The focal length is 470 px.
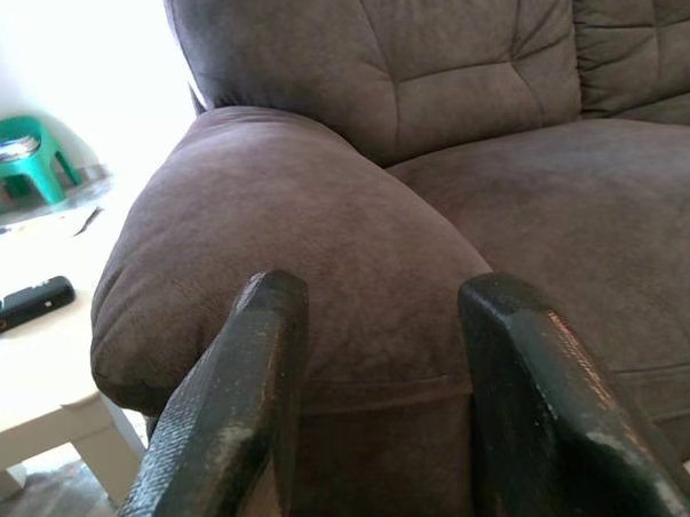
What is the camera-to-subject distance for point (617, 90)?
2.746ft

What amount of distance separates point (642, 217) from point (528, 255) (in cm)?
12.6

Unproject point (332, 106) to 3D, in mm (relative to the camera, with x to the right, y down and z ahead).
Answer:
(-19, -233, 701)

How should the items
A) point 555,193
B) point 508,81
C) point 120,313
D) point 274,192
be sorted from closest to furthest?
point 120,313, point 274,192, point 555,193, point 508,81

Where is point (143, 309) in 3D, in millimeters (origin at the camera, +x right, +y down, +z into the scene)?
(-102, 26, 232)

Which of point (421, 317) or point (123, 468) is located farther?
point (123, 468)

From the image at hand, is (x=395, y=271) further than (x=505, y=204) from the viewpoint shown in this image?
No

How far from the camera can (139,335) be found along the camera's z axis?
0.229 metres

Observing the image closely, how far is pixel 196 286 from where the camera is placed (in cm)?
23.3

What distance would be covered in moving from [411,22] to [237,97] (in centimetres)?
29.9

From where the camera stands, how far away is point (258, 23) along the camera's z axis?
0.674m

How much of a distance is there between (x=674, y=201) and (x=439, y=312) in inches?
13.81

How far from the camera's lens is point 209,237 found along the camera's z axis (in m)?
0.255

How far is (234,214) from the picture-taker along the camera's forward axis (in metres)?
0.271

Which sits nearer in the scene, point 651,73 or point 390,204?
point 390,204

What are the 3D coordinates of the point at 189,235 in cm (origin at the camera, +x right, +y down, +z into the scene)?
(-8.8, -1.4, 26.0)

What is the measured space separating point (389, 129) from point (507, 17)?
0.957 feet

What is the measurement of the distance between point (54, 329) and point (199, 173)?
451 millimetres

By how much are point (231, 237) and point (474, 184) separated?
390mm

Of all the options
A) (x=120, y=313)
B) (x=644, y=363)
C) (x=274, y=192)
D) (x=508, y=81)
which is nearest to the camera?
(x=120, y=313)

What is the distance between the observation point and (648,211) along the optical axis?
44.6 centimetres

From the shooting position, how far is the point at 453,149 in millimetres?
728

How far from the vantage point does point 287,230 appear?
258 millimetres
